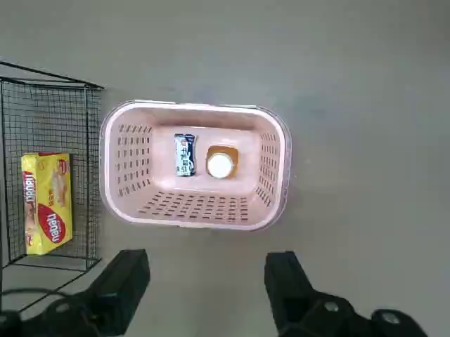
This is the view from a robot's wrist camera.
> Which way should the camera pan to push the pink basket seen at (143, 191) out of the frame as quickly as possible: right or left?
right
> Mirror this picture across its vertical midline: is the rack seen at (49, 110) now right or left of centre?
right
